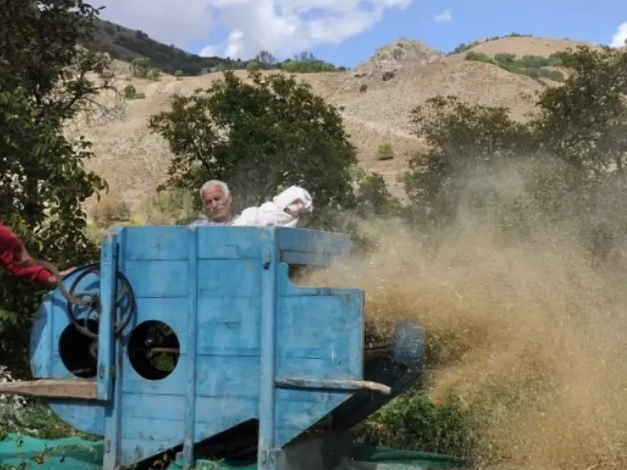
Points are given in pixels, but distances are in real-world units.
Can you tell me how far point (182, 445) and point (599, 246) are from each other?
4.98m

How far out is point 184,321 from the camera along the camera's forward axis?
6758 mm

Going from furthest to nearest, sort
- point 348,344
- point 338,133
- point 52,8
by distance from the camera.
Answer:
1. point 338,133
2. point 52,8
3. point 348,344

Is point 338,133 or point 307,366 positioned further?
point 338,133

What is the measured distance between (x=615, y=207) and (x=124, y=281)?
22.5ft

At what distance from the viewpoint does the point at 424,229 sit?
449 inches

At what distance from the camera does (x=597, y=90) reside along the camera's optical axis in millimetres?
17831

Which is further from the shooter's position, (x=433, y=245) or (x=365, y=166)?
(x=365, y=166)

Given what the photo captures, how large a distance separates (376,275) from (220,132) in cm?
1583

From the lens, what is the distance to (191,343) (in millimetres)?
6703

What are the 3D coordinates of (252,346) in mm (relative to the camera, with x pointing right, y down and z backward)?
(-364, 671, -6550)

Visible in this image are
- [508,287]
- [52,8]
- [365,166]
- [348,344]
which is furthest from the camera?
[365,166]

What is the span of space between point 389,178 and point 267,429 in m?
30.0

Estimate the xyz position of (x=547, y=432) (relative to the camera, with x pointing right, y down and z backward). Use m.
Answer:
(1.48, 1.25, -6.78)

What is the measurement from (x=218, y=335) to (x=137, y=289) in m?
0.63

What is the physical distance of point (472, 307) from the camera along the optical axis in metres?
7.18

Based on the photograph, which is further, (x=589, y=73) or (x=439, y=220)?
(x=589, y=73)

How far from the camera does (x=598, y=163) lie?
16.5m

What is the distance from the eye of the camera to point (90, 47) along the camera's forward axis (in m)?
12.7

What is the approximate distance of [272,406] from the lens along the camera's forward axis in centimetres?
646

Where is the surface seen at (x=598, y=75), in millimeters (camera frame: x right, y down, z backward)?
(4754, -2656, -17878)

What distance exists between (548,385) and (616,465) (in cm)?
67

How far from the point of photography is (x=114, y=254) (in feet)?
22.4
